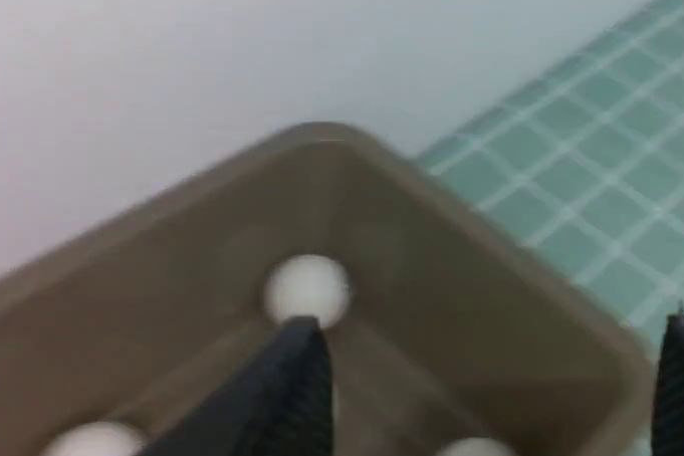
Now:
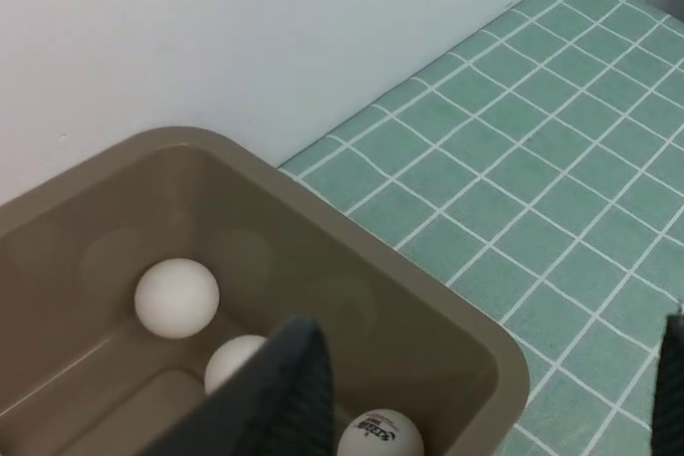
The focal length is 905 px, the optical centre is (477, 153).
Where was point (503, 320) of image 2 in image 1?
[630, 324]
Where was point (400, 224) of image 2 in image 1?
[529, 222]
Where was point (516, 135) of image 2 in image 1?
[648, 136]
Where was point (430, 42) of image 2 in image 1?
[559, 41]
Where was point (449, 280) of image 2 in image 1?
[575, 280]
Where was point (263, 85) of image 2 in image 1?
[398, 82]
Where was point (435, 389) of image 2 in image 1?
[568, 392]
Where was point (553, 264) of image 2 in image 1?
out of view
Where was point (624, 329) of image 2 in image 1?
out of view
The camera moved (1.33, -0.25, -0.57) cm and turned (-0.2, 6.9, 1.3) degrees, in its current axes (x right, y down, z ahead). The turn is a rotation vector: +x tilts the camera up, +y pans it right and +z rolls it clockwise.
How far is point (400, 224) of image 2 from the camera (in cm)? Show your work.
In image 1: (529, 222)
Lens distortion: small
Corrected for the turn = (529, 222) rotated by (0.2, -6.9, -1.3) degrees = (421, 219)
Parallax in x = 421 - 400 = 21 px
Pixels from centre = 421 - 477 = -56 px
Depth = (focal length * move right - pixels from centre * move ahead) / parallax = (905 * 1.33 - (-56) * (-0.57)) / 21 = (1203.65 - 31.92) / 21 = 1171.73 / 21 = 55.8 cm
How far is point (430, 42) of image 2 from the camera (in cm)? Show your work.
In image 1: (559, 41)
Lens distortion: small
Corrected for the turn = (559, 41) rotated by (0.2, -6.9, -1.3) degrees = (447, 38)
Parallax in x = 447 - 430 = 17 px
Pixels from centre = 447 - 477 = -30 px
Depth = (focal length * move right - pixels from centre * move ahead) / parallax = (905 * 1.33 - (-30) * (-0.57)) / 17 = (1203.65 - 17.1) / 17 = 1186.55 / 17 = 69.8 cm
